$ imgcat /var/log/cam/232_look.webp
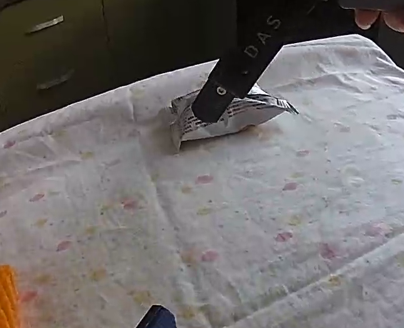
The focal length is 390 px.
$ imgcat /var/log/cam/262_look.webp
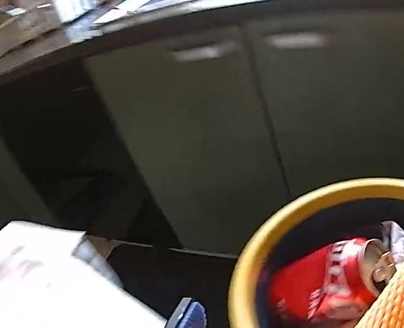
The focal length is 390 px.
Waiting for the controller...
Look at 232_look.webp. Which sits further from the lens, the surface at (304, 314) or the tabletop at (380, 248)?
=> The tabletop at (380, 248)
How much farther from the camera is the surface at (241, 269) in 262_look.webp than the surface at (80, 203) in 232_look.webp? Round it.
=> 8 cm
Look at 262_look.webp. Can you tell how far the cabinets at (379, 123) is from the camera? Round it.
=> 60 cm
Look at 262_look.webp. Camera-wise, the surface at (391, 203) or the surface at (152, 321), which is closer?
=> The surface at (152, 321)
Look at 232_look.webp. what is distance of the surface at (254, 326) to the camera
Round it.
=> 16 cm
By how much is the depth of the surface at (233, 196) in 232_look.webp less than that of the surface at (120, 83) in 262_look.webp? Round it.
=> 59 cm
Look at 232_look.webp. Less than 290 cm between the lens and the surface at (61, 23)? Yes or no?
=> Yes
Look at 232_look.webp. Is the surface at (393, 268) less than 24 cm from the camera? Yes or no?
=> Yes
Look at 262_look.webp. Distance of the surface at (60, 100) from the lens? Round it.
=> 95 cm
